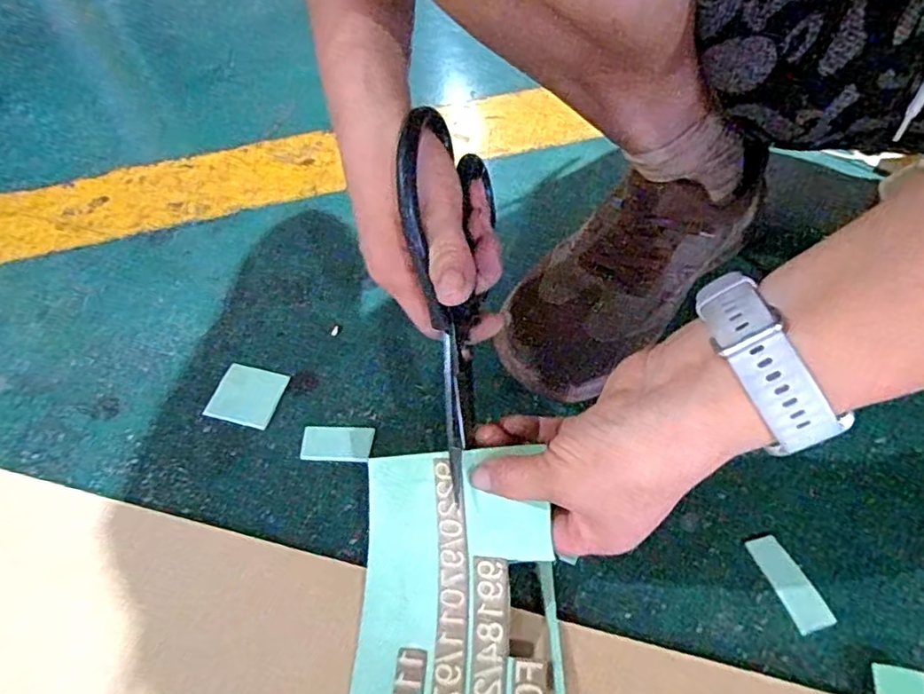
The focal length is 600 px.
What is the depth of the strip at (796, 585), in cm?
31.5
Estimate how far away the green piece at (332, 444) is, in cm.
38.4
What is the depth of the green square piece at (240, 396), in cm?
41.4
